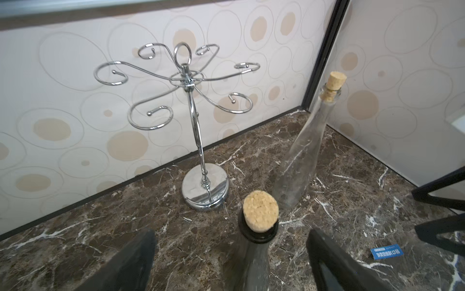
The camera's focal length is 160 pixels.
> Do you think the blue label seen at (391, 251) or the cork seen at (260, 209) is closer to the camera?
The cork is nearer.
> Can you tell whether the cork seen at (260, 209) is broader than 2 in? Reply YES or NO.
NO
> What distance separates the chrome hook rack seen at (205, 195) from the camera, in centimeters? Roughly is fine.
46 cm, roughly.
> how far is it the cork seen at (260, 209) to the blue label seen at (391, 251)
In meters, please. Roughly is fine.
Looks like 0.49 m.
